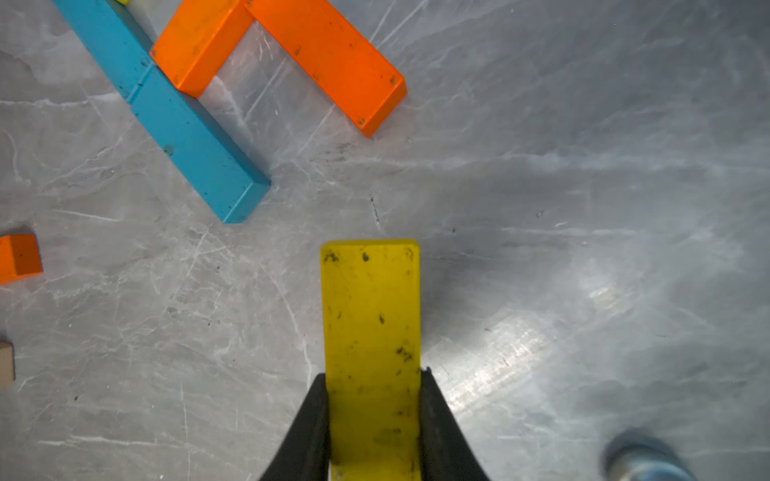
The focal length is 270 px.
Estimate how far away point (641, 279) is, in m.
0.116
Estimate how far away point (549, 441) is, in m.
0.128
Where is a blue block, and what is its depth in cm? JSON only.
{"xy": [231, 184], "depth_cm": 14.4}
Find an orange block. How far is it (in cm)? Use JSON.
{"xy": [333, 52], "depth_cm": 12.9}
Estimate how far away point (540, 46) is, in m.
0.121
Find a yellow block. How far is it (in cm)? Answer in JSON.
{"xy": [370, 271], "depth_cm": 7.9}
